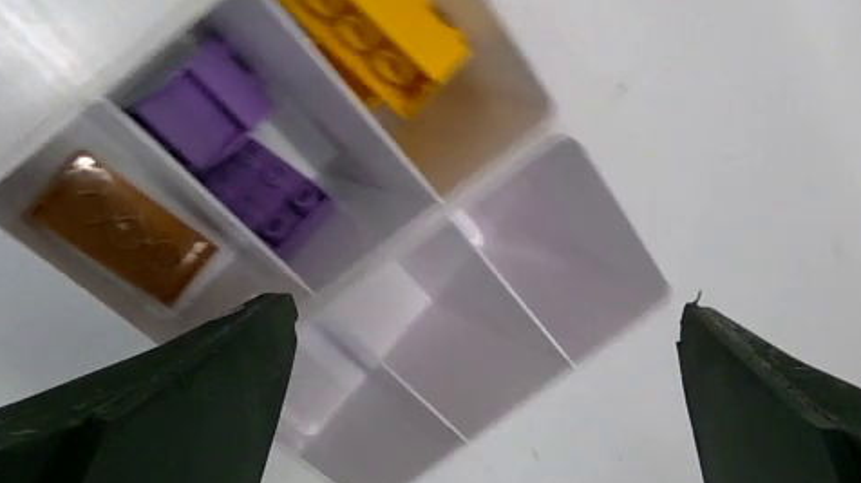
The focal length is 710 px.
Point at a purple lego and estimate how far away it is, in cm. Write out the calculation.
Pixel: (212, 102)
Edge pixels: (175, 75), (242, 141)
Span in the image = √((242 − 175)² + (141 − 75)²) = 94 px
Actual span ≈ 3.0 cm
Distance from the camera = focal length × actual span ÷ span in the image = 710 × 3.0 ÷ 94 = 22.7 cm
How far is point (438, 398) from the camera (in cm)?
32.1
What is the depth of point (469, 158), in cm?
25.3
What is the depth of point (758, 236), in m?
0.541
